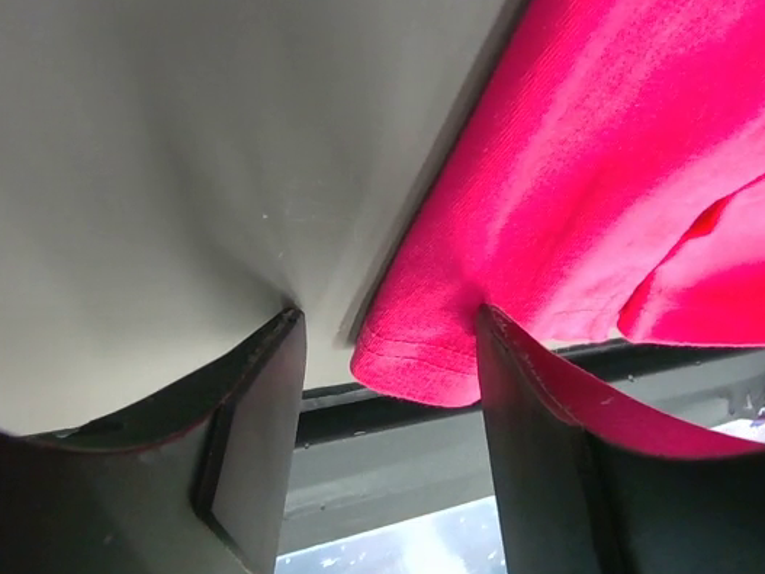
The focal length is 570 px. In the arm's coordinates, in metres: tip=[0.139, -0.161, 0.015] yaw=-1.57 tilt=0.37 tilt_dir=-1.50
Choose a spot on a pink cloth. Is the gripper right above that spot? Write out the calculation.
Pink cloth: at (672, 60)
Spot straight below the gripper: (382, 307)
Offset right in the picture ≈ 0.069 m
Offset up in the picture ≈ 0.058 m
Picture right, in the arm's axes = (cos(yaw), sin(yaw)) = (cos(-1.57), sin(-1.57)) = (0.001, -1.000)
Picture up, in the arm's axes = (-sin(yaw), cos(yaw)) = (1.000, 0.001)
Move = offset right × picture right + offset up × picture up = 0.069 × (0.001, -1.000) + 0.058 × (1.000, 0.001) = (0.058, -0.069) m
New position = tip + move = (0.139, -0.161) + (0.058, -0.069) = (0.197, -0.230) m
Length of the move = √(0.058² + (-0.069)²) = 0.090 m
Lined up (within 0.02 m)? 0.090 ≥ 0.02, so no
